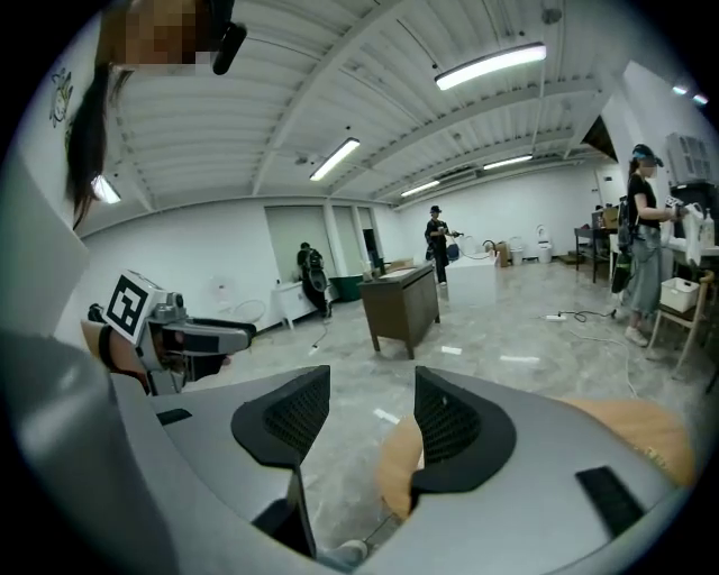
In this picture, how far from the camera is the point at (413, 286)?
1. 36.5ft
2. 4.9ft
3. 9.5ft
4. 18.6ft
2

Compute the depth of the point at (240, 268) in camera coordinates.
1. 8.9ft
2. 16.3ft
1

Which sits closer to the camera, the point at (504, 192) or the point at (478, 368), in this frame?
1. the point at (478, 368)
2. the point at (504, 192)
1

What's the distance from my viewpoint to the point at (415, 222)?
1. 18.7ft
2. 8.0ft
3. 5.2ft
4. 12.2ft
1

From where the camera stands, is the point at (484, 230) or the point at (273, 298) closer?
1. the point at (273, 298)
2. the point at (484, 230)
1

